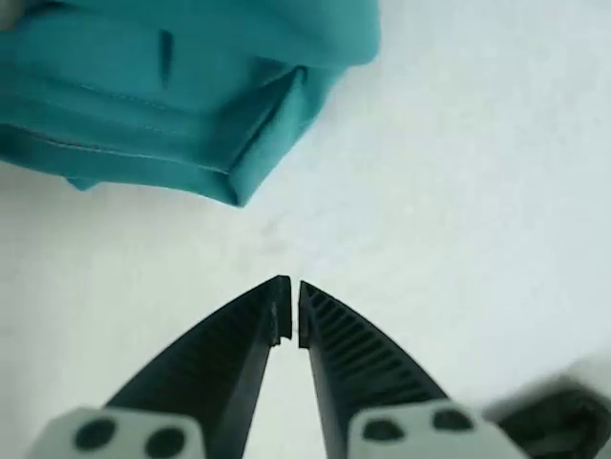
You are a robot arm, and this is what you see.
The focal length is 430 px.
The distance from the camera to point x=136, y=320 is 7.6 in.
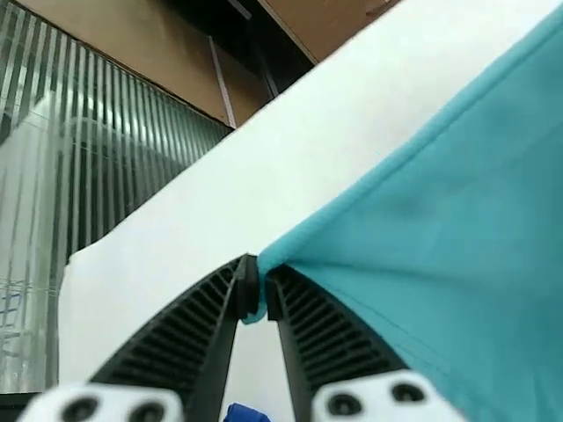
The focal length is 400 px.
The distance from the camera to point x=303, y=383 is 3.3 in.
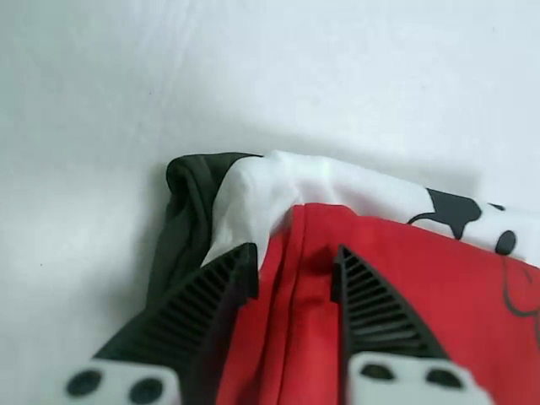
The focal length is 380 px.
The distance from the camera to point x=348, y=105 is 6.4 in.
